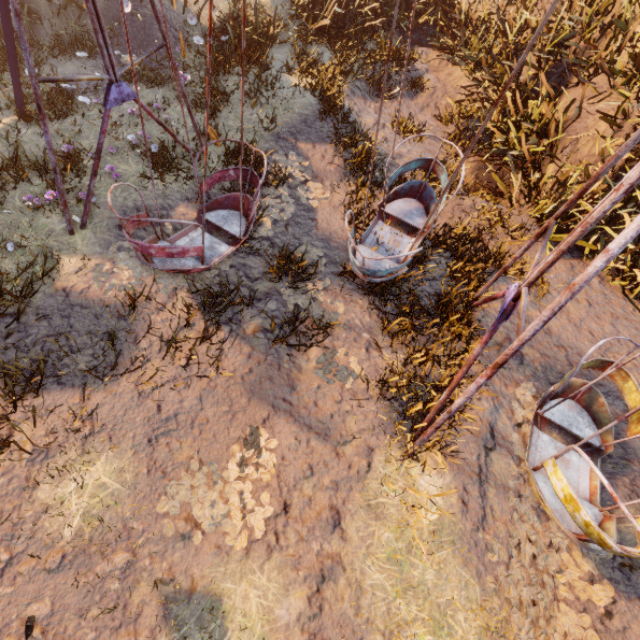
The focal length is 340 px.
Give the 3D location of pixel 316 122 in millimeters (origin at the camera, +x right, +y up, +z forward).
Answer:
(-78, 4699, 8018)

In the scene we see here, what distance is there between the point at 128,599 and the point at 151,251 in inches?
146

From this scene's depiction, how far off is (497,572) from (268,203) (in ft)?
21.7

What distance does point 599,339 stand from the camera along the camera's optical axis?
237 inches

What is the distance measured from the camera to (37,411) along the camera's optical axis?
13.1 ft

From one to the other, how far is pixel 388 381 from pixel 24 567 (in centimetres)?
423

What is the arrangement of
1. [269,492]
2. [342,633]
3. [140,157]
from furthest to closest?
[140,157] → [269,492] → [342,633]

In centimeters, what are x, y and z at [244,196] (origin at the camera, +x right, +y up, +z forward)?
(-131, 216, 592)

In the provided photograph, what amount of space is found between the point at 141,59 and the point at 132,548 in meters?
6.29

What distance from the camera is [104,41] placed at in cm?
438

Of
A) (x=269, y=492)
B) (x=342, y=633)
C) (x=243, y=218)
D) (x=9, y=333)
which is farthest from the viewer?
(x=243, y=218)

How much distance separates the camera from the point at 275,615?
3392 mm

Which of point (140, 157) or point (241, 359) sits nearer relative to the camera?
point (241, 359)

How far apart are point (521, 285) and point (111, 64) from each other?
5963mm

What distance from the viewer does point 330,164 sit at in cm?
763

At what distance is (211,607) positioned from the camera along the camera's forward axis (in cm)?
340

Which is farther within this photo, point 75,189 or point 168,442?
point 75,189

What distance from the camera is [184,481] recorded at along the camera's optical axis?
4.03m

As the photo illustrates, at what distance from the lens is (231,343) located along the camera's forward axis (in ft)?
16.6

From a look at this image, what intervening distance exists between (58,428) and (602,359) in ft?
22.2

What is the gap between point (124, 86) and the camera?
16.0 feet

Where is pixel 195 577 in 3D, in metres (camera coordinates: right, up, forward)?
(-1.25, -2.57, 3.53)
